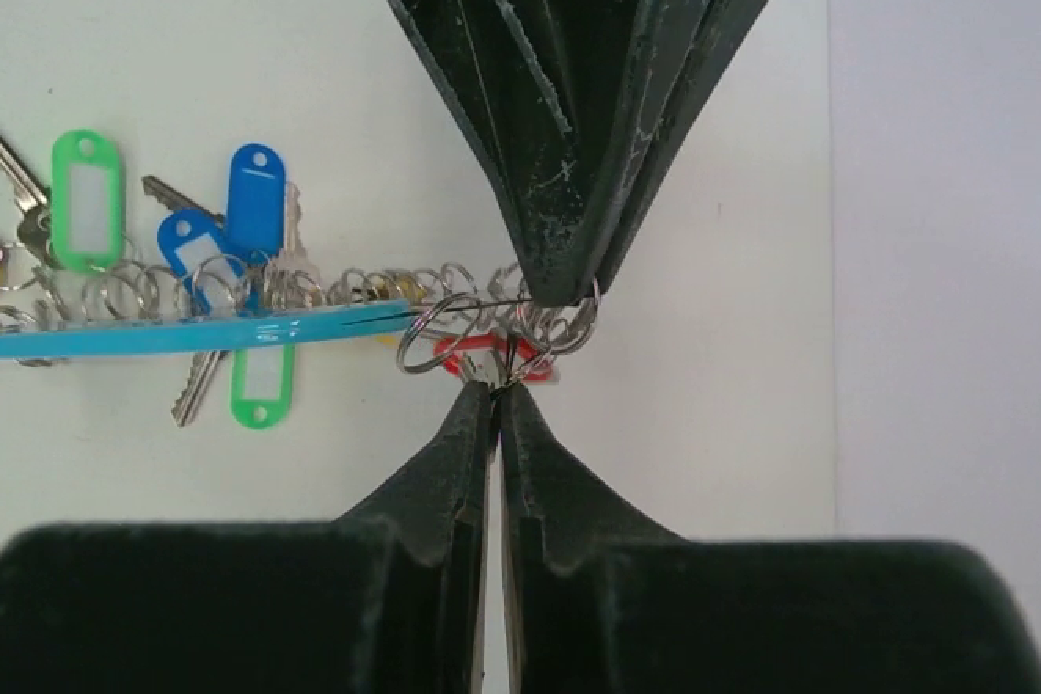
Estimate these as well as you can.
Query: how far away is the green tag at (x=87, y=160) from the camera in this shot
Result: About 0.235 m
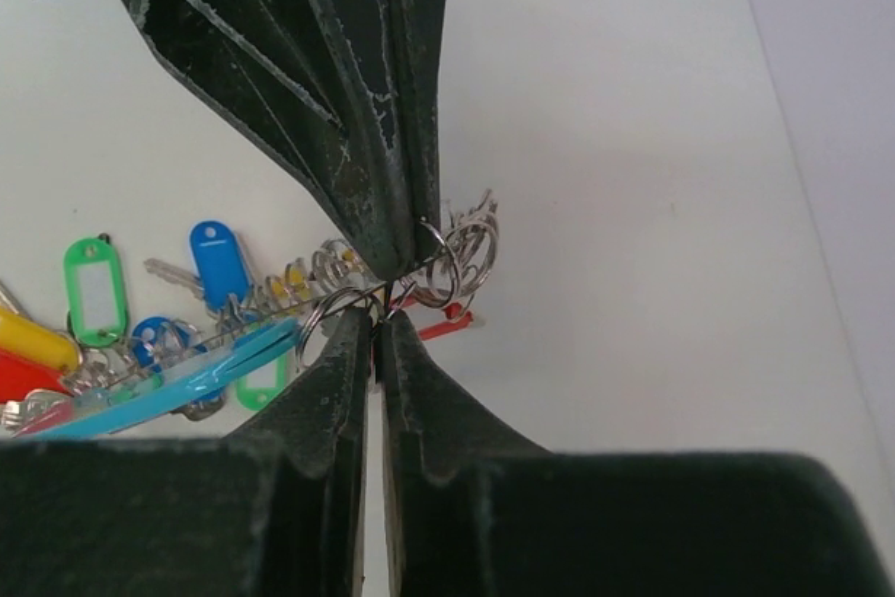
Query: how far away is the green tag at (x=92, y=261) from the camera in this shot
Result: About 0.283 m
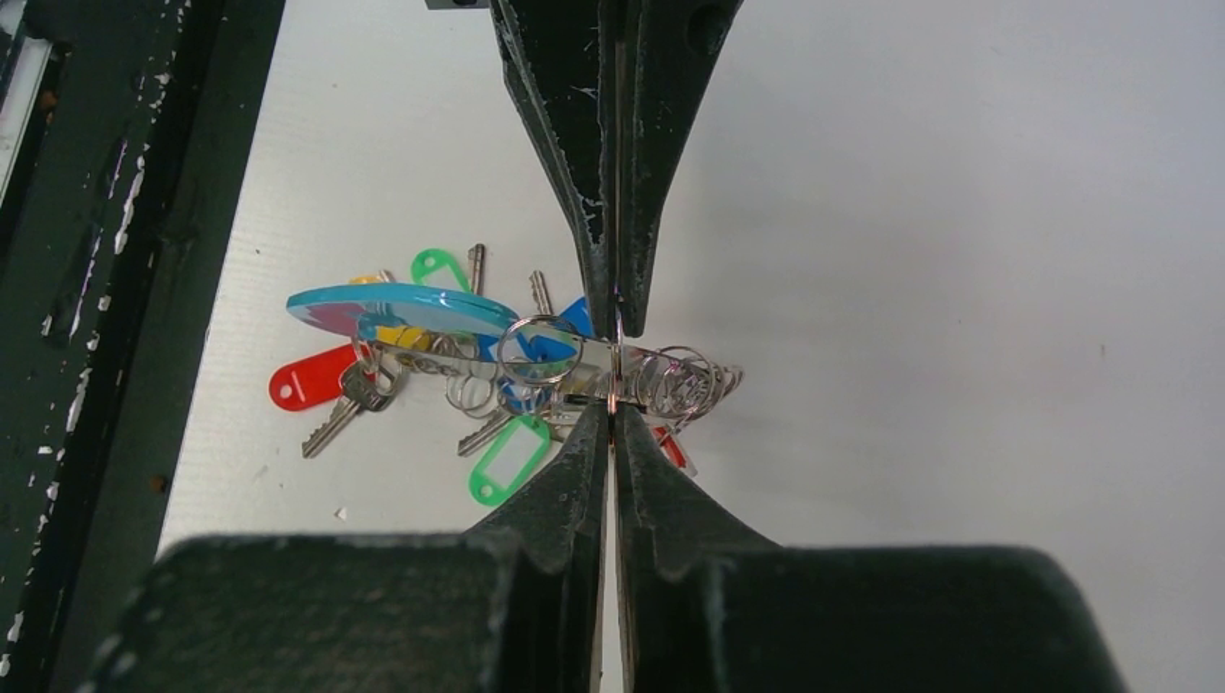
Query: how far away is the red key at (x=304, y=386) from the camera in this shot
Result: About 0.286 m
